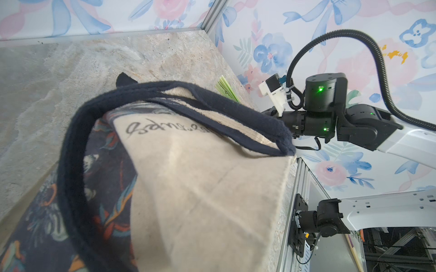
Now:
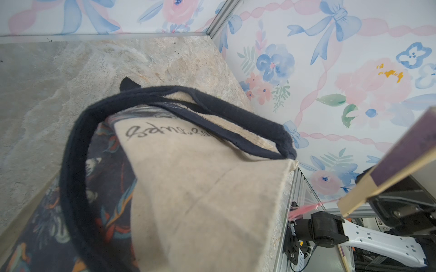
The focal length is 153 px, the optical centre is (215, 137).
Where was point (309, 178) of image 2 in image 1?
[313, 169]
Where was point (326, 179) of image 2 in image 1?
[331, 169]
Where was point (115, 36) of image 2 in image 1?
[107, 36]
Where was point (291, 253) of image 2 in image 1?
[296, 245]
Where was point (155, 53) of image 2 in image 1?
[148, 50]
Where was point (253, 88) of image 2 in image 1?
[251, 80]
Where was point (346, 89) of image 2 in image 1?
[347, 75]
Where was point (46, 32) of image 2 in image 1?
[36, 35]
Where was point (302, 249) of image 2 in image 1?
[308, 242]
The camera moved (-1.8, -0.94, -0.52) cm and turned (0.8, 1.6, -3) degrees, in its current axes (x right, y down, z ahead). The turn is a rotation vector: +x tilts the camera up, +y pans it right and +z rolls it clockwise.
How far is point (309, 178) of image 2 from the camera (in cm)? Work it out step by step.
Same point in image 1: (313, 169)
Lens distortion: small
Corrected for the turn = (313, 169) rotated by (-0.8, -1.6, 3) degrees = (306, 176)
Parallax in x = 306 − 309 = -3 px, too small to triangulate
Depth by eye ≈ 75.2 cm
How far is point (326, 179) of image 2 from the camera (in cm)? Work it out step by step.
Same point in image 1: (331, 169)
Lens distortion: small
Corrected for the turn = (331, 169) rotated by (-0.8, -1.6, 3) degrees = (323, 176)
Parallax in x = 323 − 326 = -3 px, too small to triangulate
Depth by eye ≈ 71.1 cm
